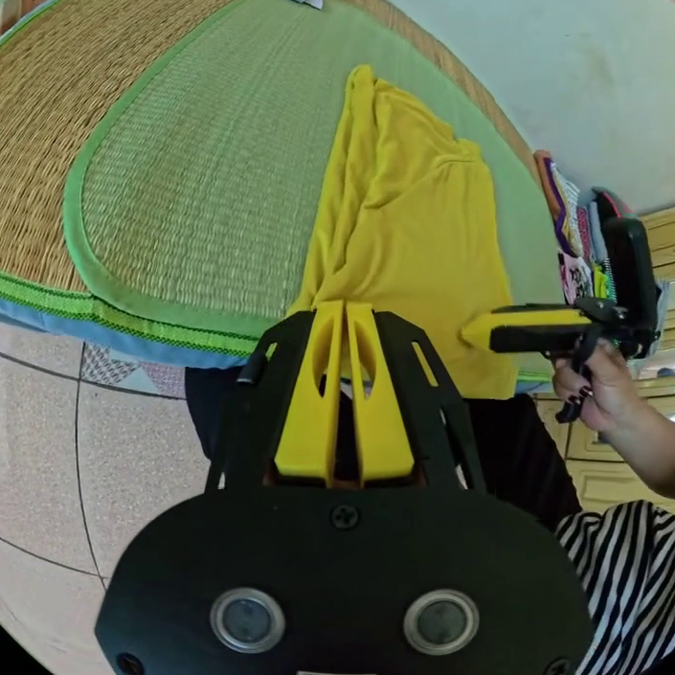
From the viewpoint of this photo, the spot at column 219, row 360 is 8 in away.
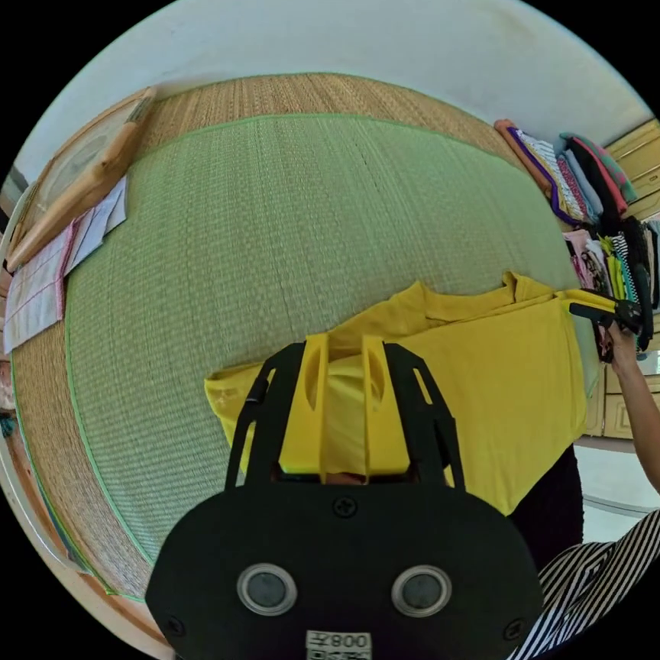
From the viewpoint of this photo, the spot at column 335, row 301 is 9 in away.
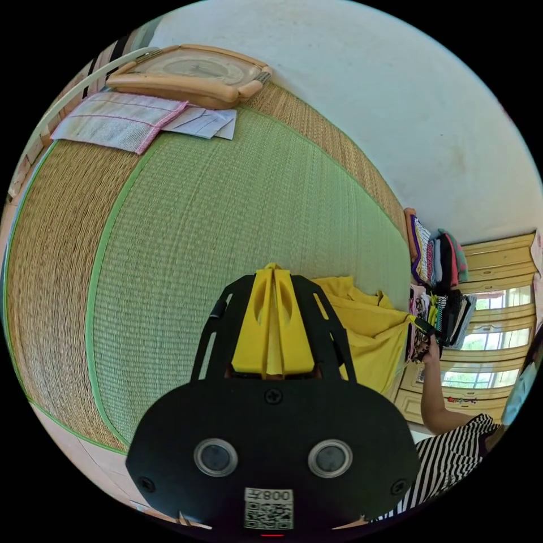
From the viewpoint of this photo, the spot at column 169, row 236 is 7 in away.
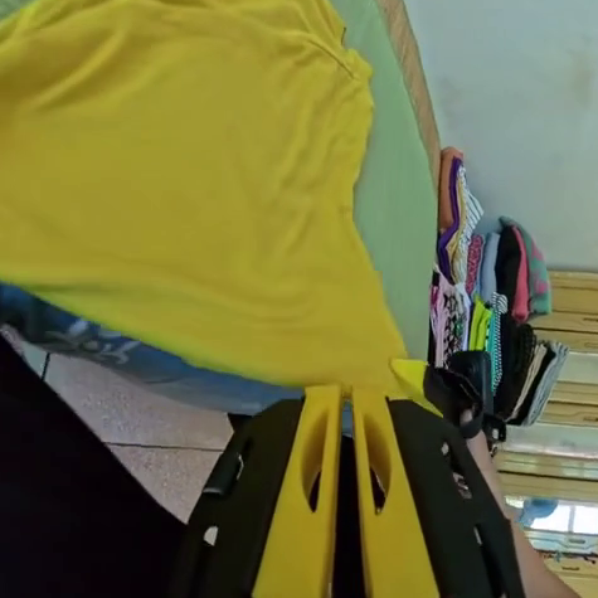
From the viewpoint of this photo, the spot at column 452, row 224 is 47 in away.
